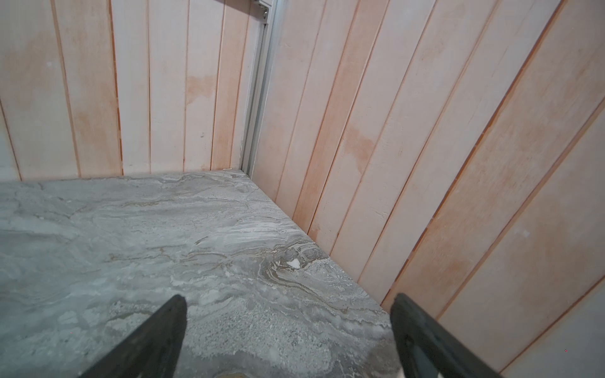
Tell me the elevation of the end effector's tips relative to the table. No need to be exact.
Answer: 15 cm
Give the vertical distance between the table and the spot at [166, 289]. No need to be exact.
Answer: 0 cm
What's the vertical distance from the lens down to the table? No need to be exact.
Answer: 24 cm
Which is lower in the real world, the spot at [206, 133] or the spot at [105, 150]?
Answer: the spot at [105, 150]
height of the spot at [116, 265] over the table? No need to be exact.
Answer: 0 cm
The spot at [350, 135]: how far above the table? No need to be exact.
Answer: 18 cm
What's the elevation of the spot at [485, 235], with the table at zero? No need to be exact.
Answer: 14 cm
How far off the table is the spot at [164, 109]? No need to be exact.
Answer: 12 cm
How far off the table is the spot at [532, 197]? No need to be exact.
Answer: 20 cm
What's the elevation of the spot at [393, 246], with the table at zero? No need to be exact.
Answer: 6 cm
